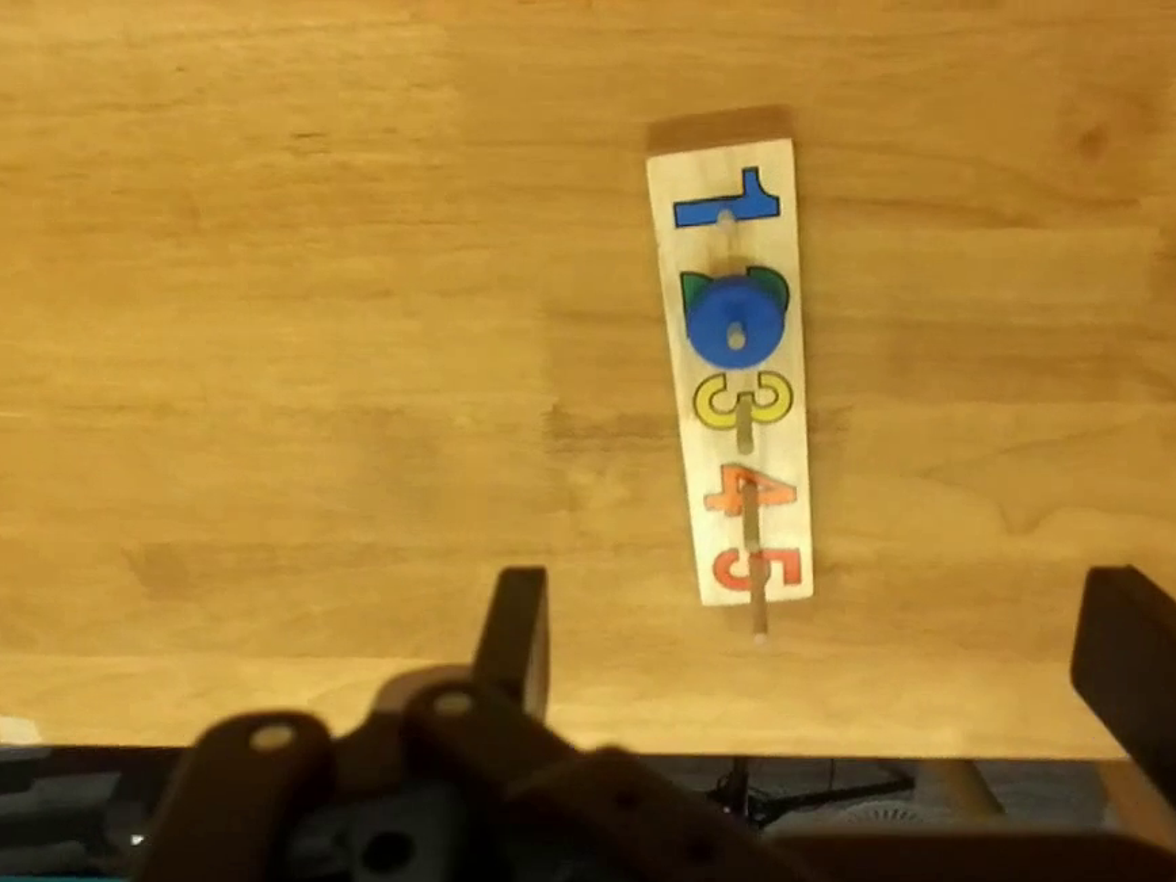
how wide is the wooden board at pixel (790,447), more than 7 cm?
No.
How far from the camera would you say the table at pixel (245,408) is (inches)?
17.3 in.
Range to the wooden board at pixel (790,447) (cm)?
43.3 cm.
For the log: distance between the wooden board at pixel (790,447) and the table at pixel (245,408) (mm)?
241 mm.
